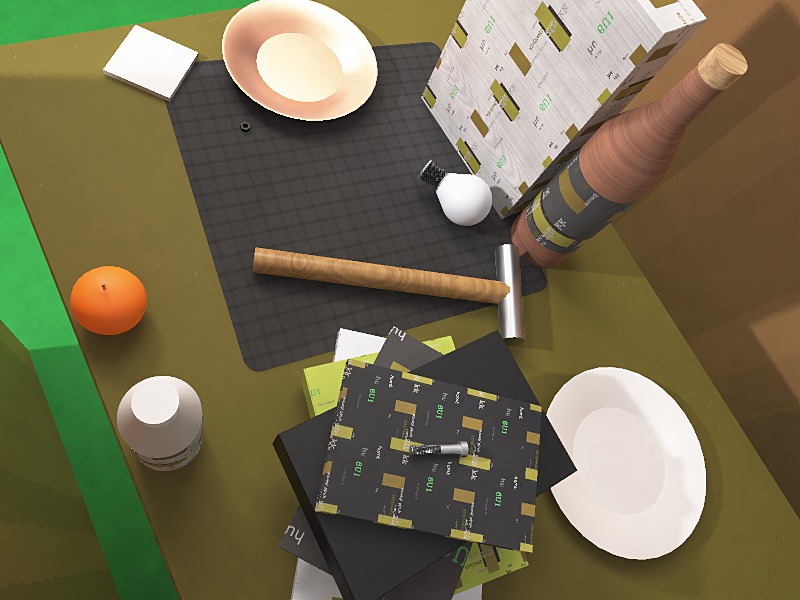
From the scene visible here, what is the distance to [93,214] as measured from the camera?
58.8 centimetres

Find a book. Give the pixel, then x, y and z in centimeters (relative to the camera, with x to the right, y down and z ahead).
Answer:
[432,483], at (2.5, 14.2, 46.9)

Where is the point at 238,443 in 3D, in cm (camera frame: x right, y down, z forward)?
(-14.6, 13.0, 54.8)

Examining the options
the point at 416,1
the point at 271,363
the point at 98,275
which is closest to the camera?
the point at 98,275

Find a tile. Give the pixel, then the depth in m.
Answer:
(151, 63), 0.660 m

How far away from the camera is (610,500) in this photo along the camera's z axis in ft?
2.050

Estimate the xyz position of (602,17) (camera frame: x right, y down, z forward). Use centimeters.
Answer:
(16.8, -23.4, 50.2)

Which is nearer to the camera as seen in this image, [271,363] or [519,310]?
[271,363]

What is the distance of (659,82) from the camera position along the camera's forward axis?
936 mm

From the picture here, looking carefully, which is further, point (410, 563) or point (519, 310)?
point (519, 310)

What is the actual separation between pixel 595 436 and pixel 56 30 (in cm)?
174.2

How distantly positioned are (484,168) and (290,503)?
0.424m

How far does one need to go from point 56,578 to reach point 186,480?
43.9 centimetres

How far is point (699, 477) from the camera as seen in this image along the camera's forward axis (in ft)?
2.140

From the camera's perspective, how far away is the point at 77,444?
1.287m

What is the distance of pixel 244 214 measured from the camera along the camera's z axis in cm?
63.2

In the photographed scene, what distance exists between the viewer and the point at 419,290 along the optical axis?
637 millimetres

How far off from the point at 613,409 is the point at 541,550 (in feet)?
0.572

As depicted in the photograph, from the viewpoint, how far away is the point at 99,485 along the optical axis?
127.0 cm
